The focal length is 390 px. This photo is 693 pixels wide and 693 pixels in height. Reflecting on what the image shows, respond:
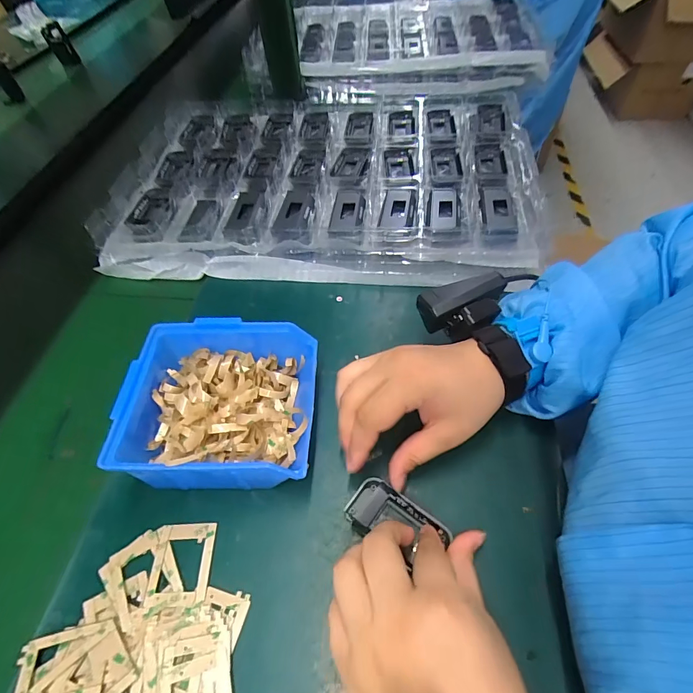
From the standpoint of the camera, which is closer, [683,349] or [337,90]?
[683,349]

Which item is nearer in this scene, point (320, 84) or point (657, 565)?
point (657, 565)

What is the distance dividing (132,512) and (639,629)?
1.047ft

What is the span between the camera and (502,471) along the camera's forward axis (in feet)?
0.99

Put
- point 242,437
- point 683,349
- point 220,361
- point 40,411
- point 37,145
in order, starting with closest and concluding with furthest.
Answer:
1. point 683,349
2. point 242,437
3. point 220,361
4. point 40,411
5. point 37,145

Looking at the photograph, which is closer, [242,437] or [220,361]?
[242,437]

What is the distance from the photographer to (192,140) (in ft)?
1.79

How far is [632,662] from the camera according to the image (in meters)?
0.16

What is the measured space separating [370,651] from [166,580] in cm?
15.6

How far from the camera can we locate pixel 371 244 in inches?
16.30

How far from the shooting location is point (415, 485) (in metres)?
0.30

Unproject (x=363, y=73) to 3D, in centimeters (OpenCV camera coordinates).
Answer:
(2.9, -43.4, 63.4)

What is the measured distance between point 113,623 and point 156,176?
0.49 m

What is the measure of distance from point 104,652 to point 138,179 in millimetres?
493

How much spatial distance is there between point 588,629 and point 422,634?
86 mm

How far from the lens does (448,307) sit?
305 millimetres

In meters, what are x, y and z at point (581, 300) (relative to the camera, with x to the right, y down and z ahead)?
(0.186, -0.036, 0.304)

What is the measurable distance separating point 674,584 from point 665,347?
12.6cm

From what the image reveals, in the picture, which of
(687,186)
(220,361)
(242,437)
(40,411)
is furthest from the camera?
(687,186)

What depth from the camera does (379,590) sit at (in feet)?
0.66

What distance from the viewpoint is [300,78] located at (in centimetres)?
65.4

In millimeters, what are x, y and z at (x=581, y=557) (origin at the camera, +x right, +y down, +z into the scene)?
(130, 116, 209)

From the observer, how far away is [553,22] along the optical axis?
2.478 feet
